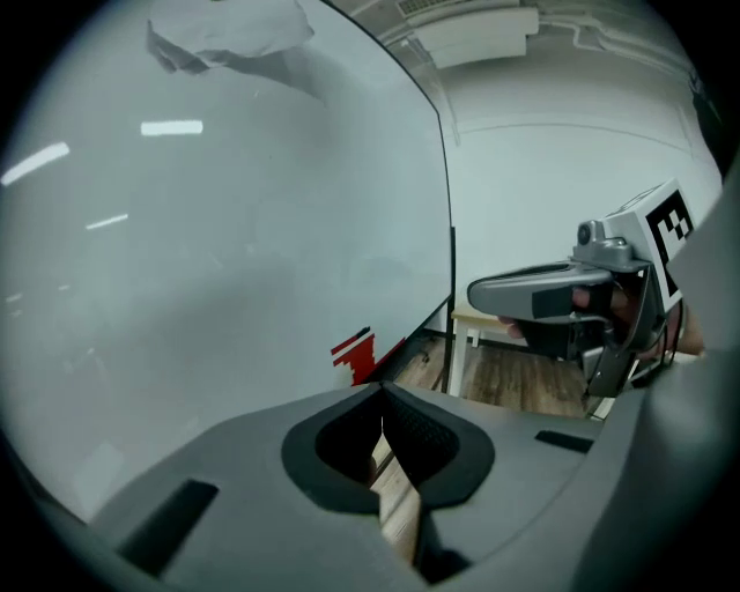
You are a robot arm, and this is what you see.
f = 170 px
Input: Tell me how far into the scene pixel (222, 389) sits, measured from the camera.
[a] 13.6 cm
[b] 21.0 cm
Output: [a] 13.6 cm
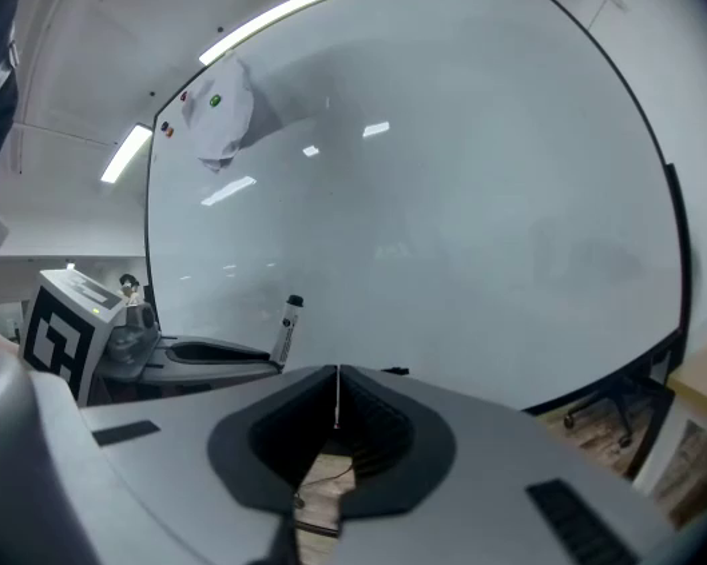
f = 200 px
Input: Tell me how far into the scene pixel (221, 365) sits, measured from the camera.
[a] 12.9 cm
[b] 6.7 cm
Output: [a] 12.9 cm
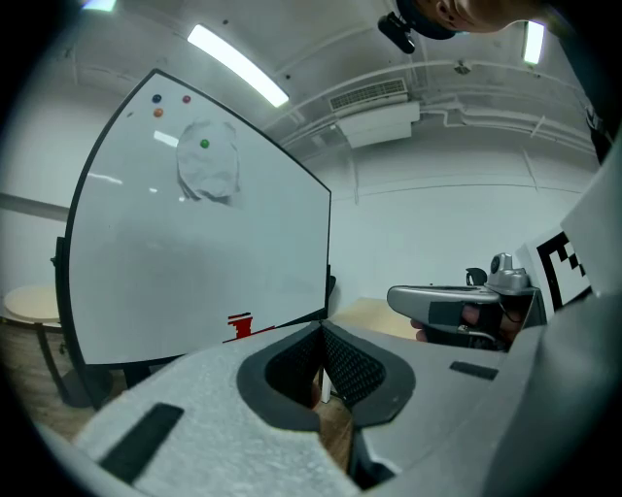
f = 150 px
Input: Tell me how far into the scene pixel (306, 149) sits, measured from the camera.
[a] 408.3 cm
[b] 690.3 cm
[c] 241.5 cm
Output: [c] 241.5 cm
